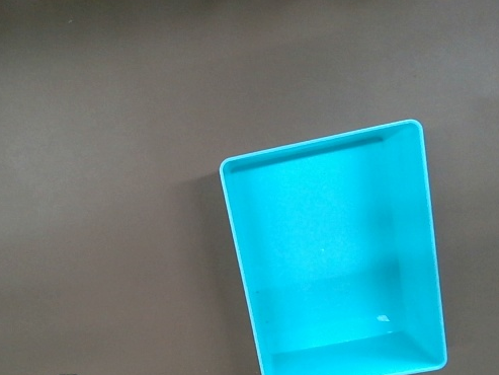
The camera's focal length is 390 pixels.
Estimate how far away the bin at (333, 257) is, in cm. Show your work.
Physical size ≈ 26.4 cm
Edges: (242, 281), (435, 242)
Size in pixels = sqrt((435 - 242)^2 + (281 - 242)^2) = 197 px
Distance from the camera = focal length * physical size / size in pixels = 390 * 26.4 / 197 = 52.3 cm
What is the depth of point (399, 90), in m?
0.537
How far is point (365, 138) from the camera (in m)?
0.539
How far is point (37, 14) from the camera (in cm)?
54.1
